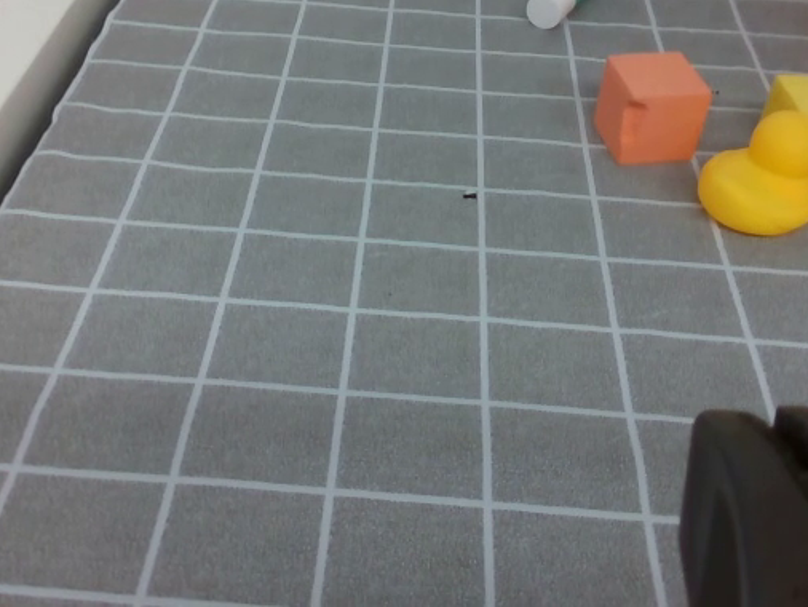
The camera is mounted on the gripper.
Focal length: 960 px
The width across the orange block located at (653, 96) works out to 0.05m.
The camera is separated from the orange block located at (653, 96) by 0.42m.
